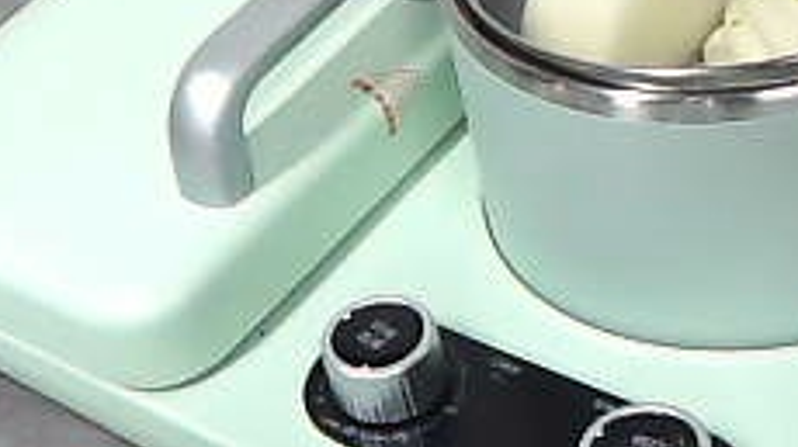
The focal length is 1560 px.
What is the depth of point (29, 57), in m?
0.537
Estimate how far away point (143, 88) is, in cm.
50.7
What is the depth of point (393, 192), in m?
0.503
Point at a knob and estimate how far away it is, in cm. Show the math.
Location: (386, 365)
Edge pixels: (361, 302), (407, 422)
Size in pixels = sqrt((407 - 361)^2 + (422 - 302)^2) = 129 px
True size ≈ 3.8 cm
Depth = focal length * true size / size in pixels = 1560 * 3.8 / 129 = 46.0 cm
